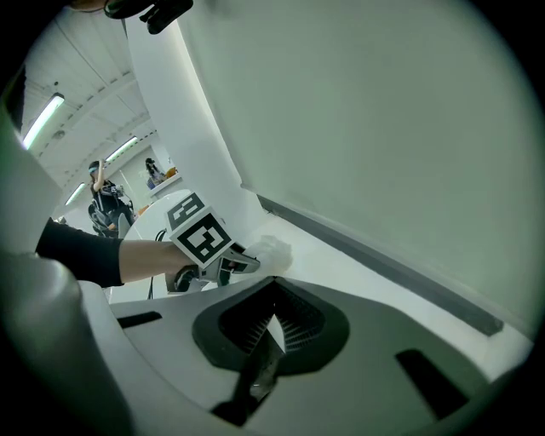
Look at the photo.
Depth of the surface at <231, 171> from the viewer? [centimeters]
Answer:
Approximately 42.4 cm
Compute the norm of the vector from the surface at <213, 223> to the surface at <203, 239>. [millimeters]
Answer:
Approximately 25 mm
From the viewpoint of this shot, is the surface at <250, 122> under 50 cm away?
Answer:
Yep
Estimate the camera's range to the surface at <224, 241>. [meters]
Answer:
Approximately 0.168 m
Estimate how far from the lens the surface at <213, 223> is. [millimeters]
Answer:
Approximately 154 mm
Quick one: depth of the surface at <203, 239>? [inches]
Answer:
Approximately 5.9 in
